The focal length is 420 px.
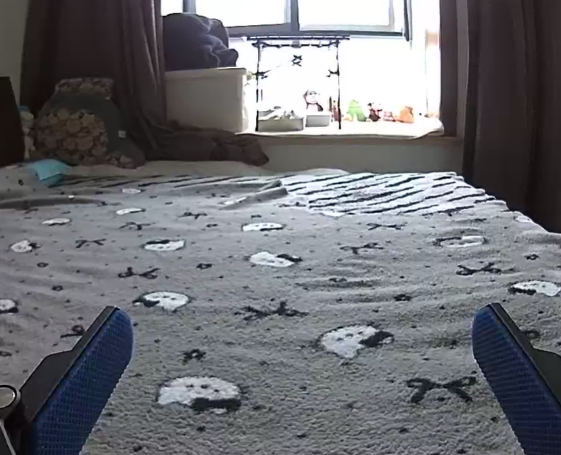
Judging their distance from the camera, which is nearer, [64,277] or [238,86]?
[64,277]

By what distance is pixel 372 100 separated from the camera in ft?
8.175

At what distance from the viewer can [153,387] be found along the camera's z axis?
0.454 meters

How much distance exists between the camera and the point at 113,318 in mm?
113

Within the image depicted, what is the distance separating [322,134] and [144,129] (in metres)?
0.821

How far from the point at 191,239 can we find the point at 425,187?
78.7 cm

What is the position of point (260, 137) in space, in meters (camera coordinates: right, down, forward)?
(-0.092, -0.413, 1.904)

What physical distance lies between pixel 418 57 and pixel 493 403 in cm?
225.2

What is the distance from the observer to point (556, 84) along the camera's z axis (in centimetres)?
156.1

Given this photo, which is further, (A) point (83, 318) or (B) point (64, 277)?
(B) point (64, 277)

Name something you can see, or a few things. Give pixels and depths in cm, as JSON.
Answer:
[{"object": "windowsill", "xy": [348, 129], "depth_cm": 202.7}]

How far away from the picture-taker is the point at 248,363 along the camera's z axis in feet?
1.646

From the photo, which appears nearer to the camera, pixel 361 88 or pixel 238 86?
pixel 238 86

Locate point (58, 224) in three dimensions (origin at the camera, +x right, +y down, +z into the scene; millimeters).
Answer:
(-603, 0, 1033)

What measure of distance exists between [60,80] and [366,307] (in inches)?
74.98

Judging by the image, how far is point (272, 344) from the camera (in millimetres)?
541

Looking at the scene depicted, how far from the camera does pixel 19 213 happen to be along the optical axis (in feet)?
3.637

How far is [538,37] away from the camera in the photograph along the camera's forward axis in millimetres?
1508
